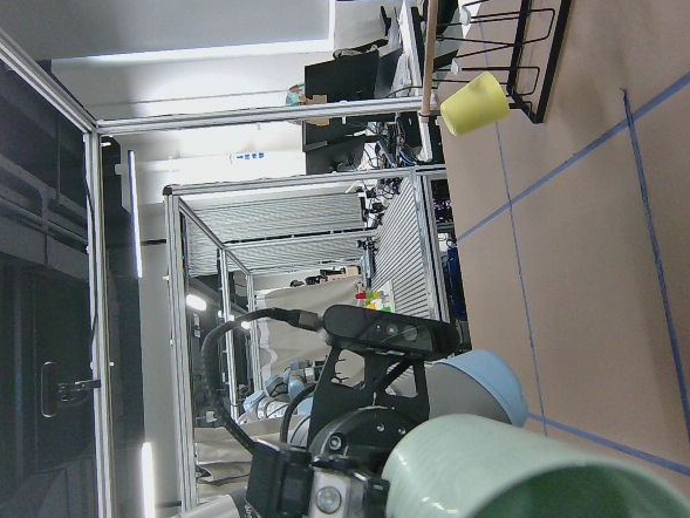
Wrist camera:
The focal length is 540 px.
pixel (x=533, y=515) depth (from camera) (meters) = 0.238
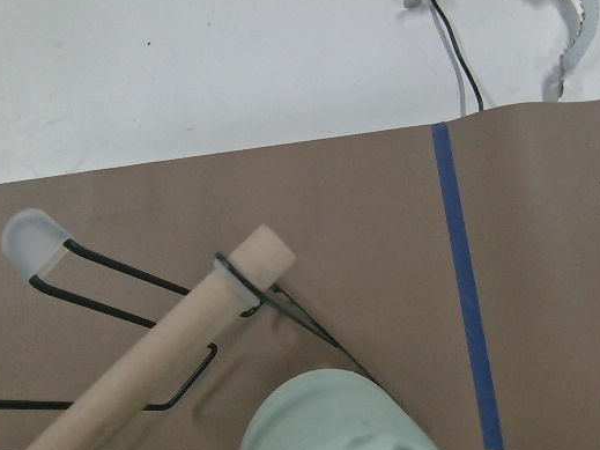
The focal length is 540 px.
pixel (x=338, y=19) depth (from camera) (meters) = 0.500
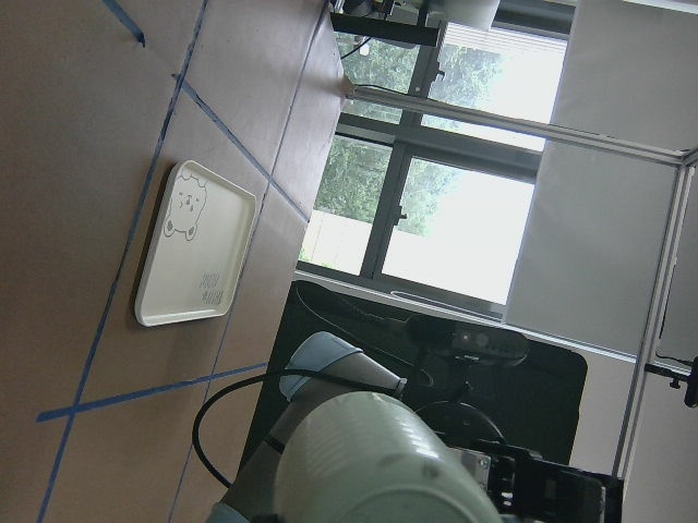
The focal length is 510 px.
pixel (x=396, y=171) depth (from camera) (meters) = 2.798
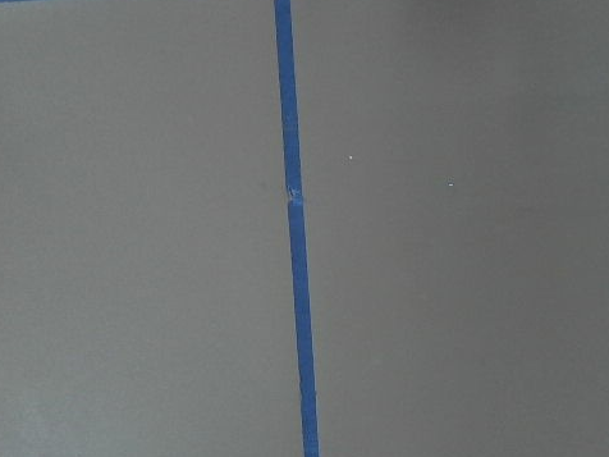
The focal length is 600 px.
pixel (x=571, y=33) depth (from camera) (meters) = 0.371
